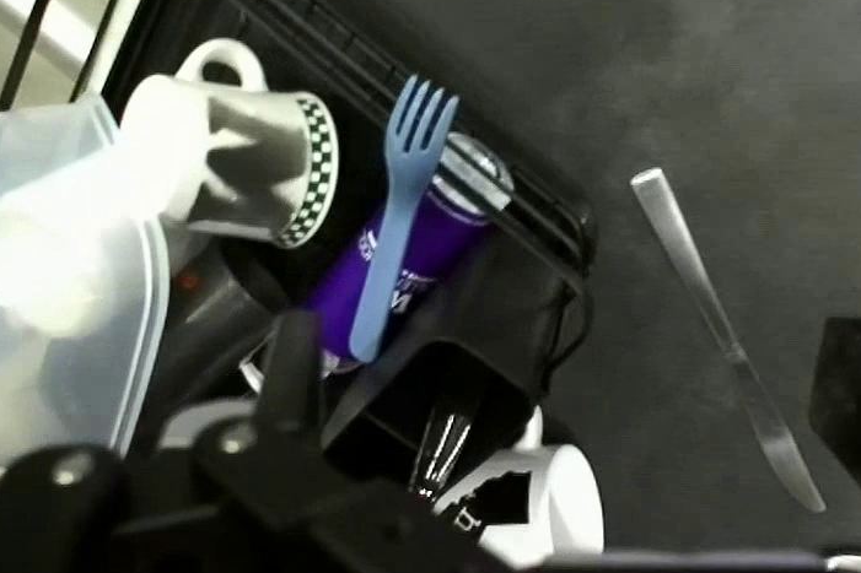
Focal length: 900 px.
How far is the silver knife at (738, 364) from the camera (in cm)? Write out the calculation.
Physical size ~ 22.0 cm
Endpoints: (643, 172), (810, 509)
Size in pixels = sqrt((810 - 643)**2 + (509 - 172)**2) = 376 px
Depth = focal length * physical size / size in pixels = 900 * 22.0 / 376 = 52.7 cm
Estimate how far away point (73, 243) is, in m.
0.428
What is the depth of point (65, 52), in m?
0.731
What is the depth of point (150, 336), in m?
0.413
